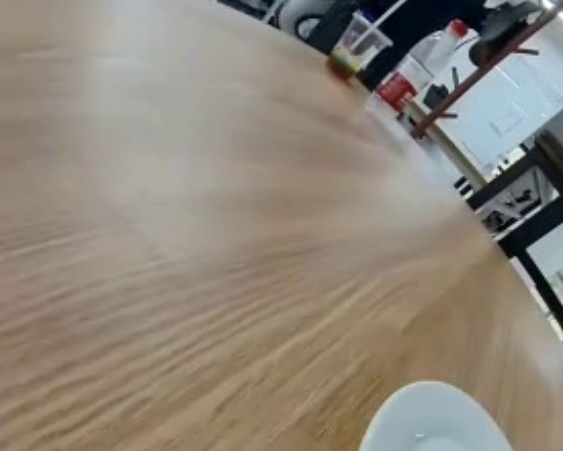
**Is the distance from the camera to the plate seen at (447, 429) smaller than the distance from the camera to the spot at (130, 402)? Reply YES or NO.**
NO

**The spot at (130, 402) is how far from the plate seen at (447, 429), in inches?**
Straight-line distance, the plate seen at (447, 429) to the spot at (130, 402): 5.7 in.

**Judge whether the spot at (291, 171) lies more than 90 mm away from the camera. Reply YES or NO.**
YES

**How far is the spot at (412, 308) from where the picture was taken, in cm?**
From the lens, the spot at (412, 308) is about 19.0 cm away.

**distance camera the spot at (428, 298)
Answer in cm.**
The spot at (428, 298) is at a depth of 21.4 cm.

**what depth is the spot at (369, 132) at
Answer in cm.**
From the viewpoint of this photo, the spot at (369, 132) is 45.8 cm away.

